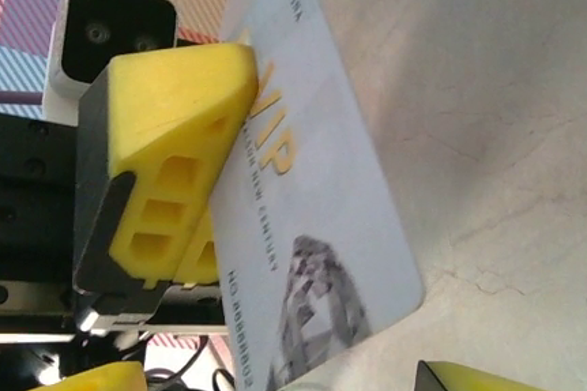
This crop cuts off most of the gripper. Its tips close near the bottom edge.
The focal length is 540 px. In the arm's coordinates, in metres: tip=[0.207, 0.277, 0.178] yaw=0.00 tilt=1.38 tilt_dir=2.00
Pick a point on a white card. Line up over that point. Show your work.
White card: pixel (316, 263)
Spot straight below the gripper: (286, 389)
Offset right in the image ≈ 0.014 m
Offset up in the image ≈ 0.018 m
Image right, in the arm's axes = (cos(yaw), sin(yaw)) = (cos(0.00), sin(0.00)) = (1.000, 0.000)
Image up, in the arm's axes = (-sin(yaw), cos(yaw)) = (0.000, 1.000)
Move = offset right × image right + offset up × image up = 0.014 × (1.000, 0.000) + 0.018 × (0.000, 1.000) = (0.014, 0.018) m
Target = tip + move = (0.207, 0.277) + (0.014, 0.018) = (0.221, 0.295) m
Length of the move = √(0.014² + 0.018²) = 0.023 m
Lined up before the move (within 0.02 m)? 0.023 ≥ 0.02, so no
